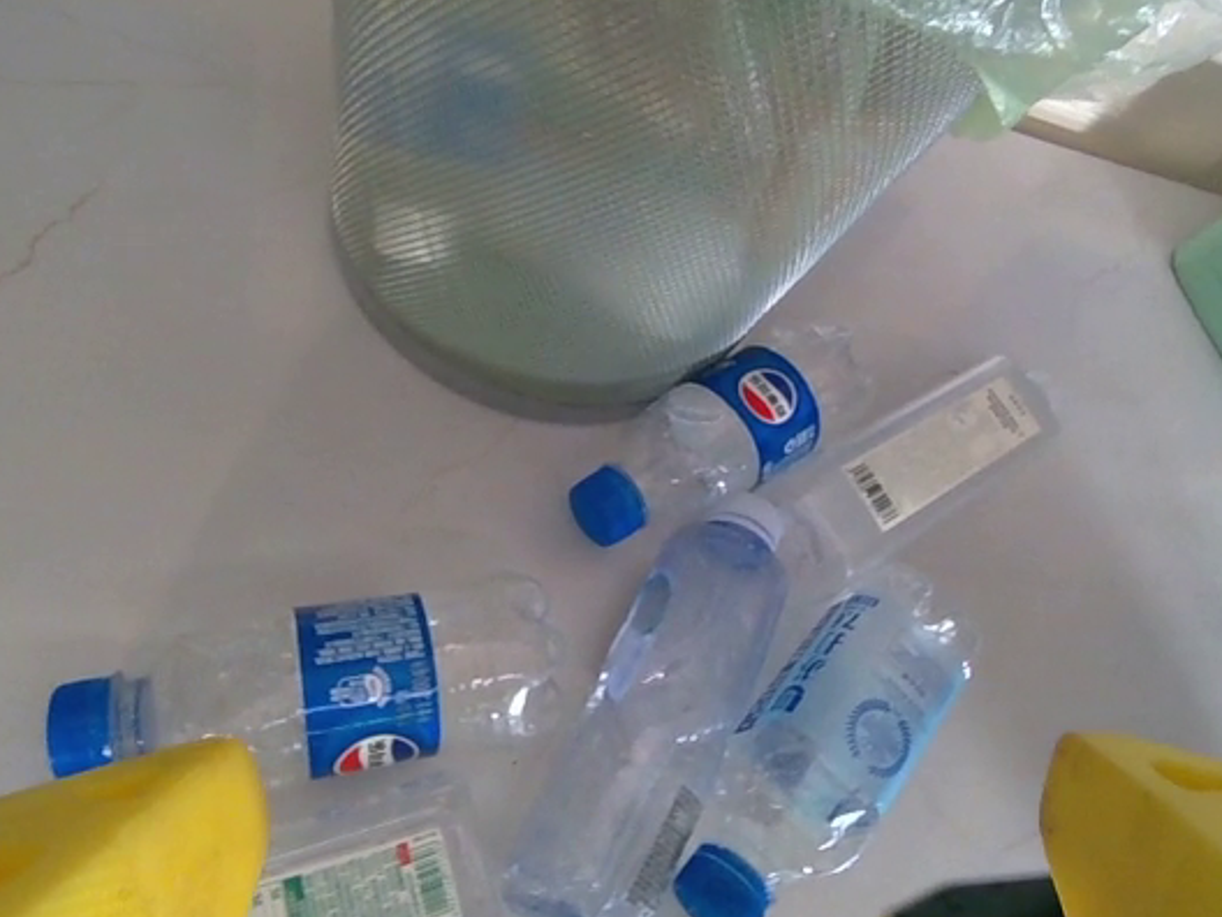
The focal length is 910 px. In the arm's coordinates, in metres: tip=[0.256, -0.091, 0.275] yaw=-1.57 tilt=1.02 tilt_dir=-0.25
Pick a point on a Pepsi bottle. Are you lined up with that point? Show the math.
Pepsi bottle: at (336, 688)
Going straight down, the gripper lands at: (385, 900)
Error right in the image ≈ -0.022 m
Error up in the image ≈ 0.058 m
Image right, in the arm's axes = (cos(yaw), sin(yaw)) = (cos(-1.57), sin(-1.57)) = (0.001, -1.000)
Image up, in the arm's axes = (-sin(yaw), cos(yaw)) = (1.000, 0.001)
Move = error right * image right + error up * image up = -0.022 * (0.001, -1.000) + 0.058 * (1.000, 0.001) = (0.058, 0.022) m
New position = tip + move = (0.256, -0.091) + (0.058, 0.022) = (0.314, -0.069) m
Length of the move = sqrt(0.058^2 + 0.022^2) = 0.062 m
Lined up (within 0.02 m)? 0.062 >= 0.02, so no
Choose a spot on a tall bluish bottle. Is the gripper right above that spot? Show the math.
Tall bluish bottle: at (672, 725)
Going straight down, the gripper lands at: (385, 900)
Error right in the image ≈ 0.097 m
Error up in the image ≈ 0.060 m
Image right, in the arm's axes = (cos(yaw), sin(yaw)) = (cos(-1.57), sin(-1.57)) = (0.001, -1.000)
Image up, in the arm's axes = (-sin(yaw), cos(yaw)) = (1.000, 0.001)
Move = error right * image right + error up * image up = 0.097 * (0.001, -1.000) + 0.060 * (1.000, 0.001) = (0.060, -0.097) m
New position = tip + move = (0.256, -0.091) + (0.060, -0.097) = (0.316, -0.188) m
Length of the move = sqrt(0.060^2 + (-0.097)^2) = 0.114 m
Lined up (within 0.02 m)? 0.114 >= 0.02, so no
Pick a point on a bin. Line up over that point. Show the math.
Bin: at (614, 147)
Going straight down, the gripper lands at: (385, 900)
Error right in the image ≈ 0.024 m
Error up in the image ≈ 0.187 m
Image right, in the arm's axes = (cos(yaw), sin(yaw)) = (cos(-1.57), sin(-1.57)) = (0.001, -1.000)
Image up, in the arm's axes = (-sin(yaw), cos(yaw)) = (1.000, 0.001)
Move = error right * image right + error up * image up = 0.024 * (0.001, -1.000) + 0.187 * (1.000, 0.001) = (0.187, -0.024) m
New position = tip + move = (0.256, -0.091) + (0.187, -0.024) = (0.443, -0.115) m
Length of the move = sqrt(0.187^2 + (-0.024)^2) = 0.189 m
Already lined up (within 0.02 m)? 0.189 >= 0.02, so no
